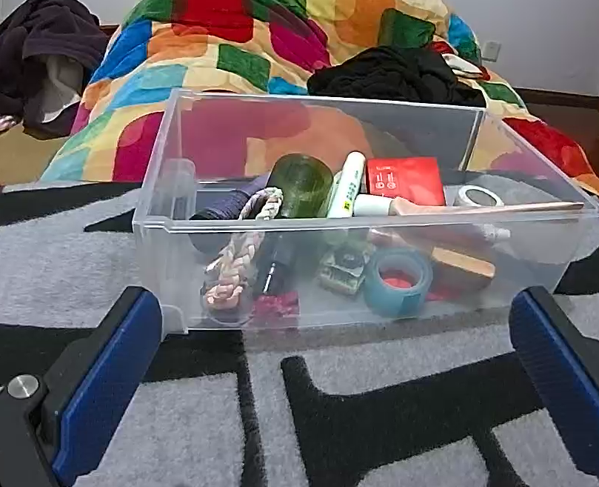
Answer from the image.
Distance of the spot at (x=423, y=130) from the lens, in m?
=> 0.349
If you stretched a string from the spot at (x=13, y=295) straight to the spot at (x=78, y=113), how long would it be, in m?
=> 0.600
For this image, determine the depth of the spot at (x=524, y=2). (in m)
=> 1.729
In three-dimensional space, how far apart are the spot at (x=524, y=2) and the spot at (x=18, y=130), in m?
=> 2.100
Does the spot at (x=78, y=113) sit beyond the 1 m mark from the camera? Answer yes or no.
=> no
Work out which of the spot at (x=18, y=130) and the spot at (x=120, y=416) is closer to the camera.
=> spot at (x=120, y=416)
